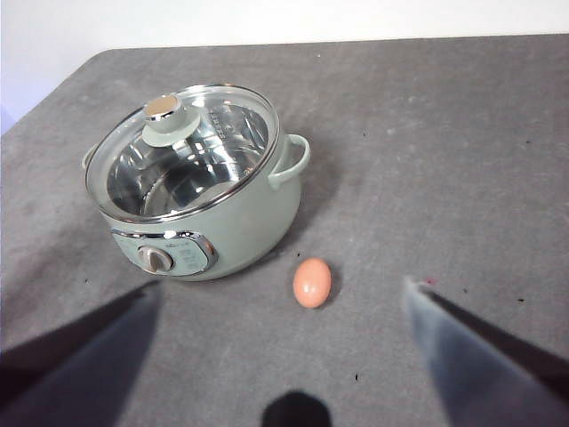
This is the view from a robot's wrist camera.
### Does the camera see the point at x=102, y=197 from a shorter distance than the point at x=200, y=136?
Yep.

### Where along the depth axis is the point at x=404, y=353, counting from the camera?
Roughly 402mm.

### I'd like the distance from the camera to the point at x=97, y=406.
Roughly 92mm.

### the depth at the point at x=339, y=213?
Roughly 537mm.

